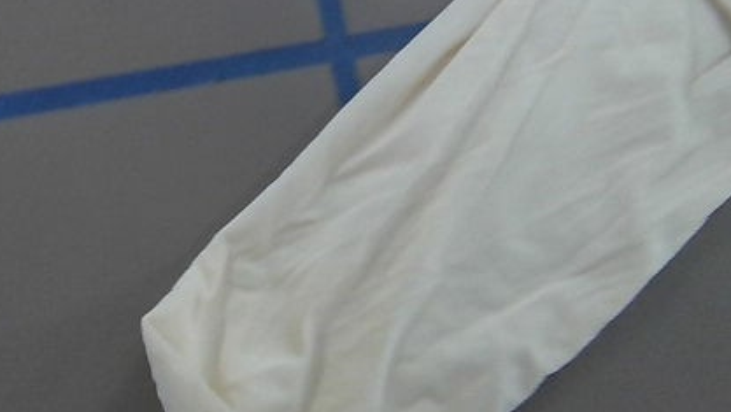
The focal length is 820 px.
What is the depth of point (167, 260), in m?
0.309
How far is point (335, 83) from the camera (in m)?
0.330
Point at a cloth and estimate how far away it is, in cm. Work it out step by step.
Position in the image: (498, 193)
Edge pixels: (396, 57), (635, 294)
Size in the image = √((635 − 396)² + (294 − 57)²) = 337 px
True size ≈ 12.6 cm
Distance from the camera = focal length × true size / size in the image = 820 × 12.6 / 337 = 30.7 cm
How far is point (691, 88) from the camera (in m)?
0.320
